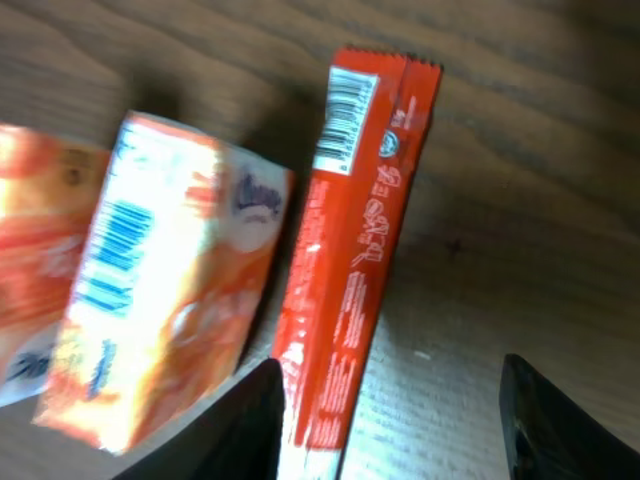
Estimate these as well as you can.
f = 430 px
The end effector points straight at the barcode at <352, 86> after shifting 0.010 metres to the left and 0.059 metres up.
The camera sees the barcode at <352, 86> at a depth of 0.131 metres.
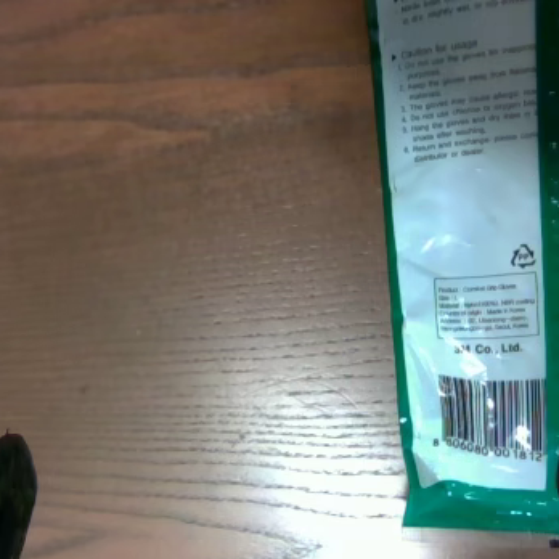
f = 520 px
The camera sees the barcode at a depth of 0.190 metres.
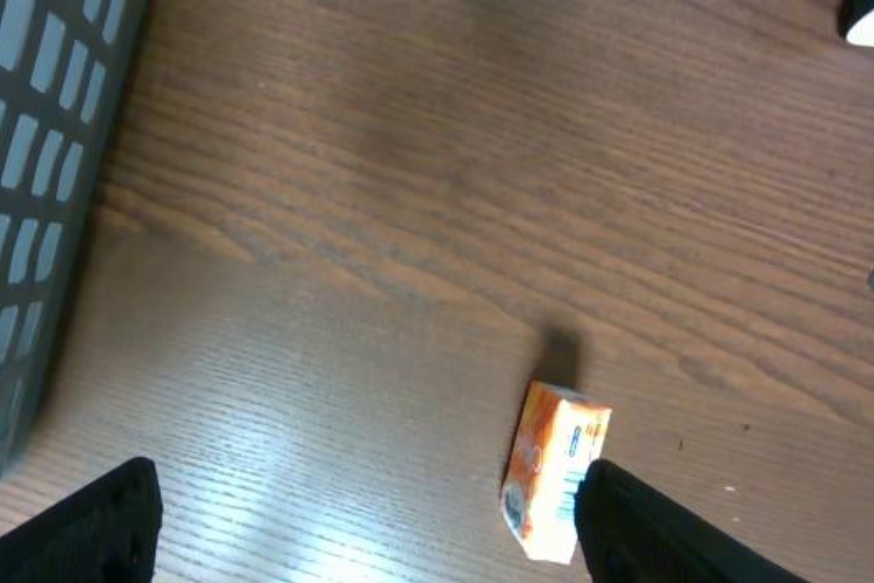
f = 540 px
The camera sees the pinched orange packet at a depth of 0.244 metres.
